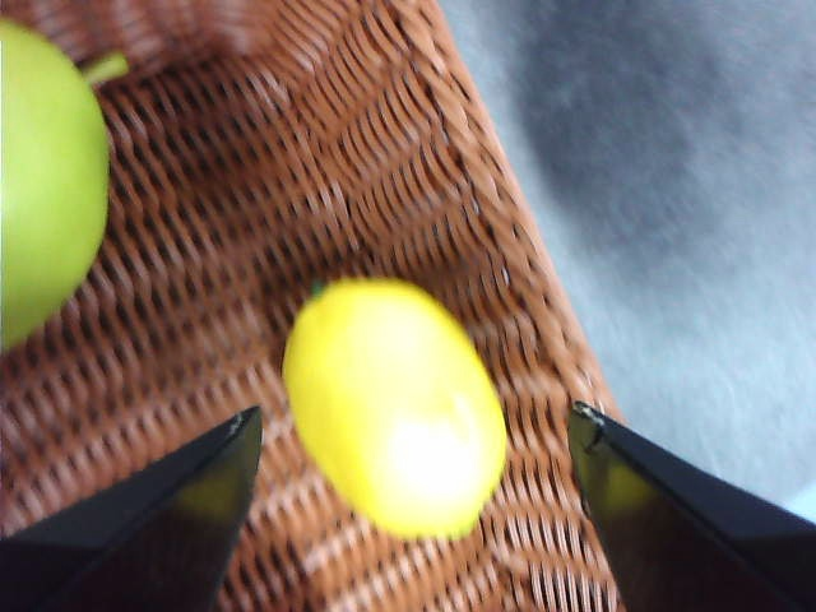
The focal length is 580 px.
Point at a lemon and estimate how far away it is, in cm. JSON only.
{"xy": [397, 406], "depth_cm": 15.2}
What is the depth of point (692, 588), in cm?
8.6
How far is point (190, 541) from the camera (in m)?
0.10
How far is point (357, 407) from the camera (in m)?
0.15
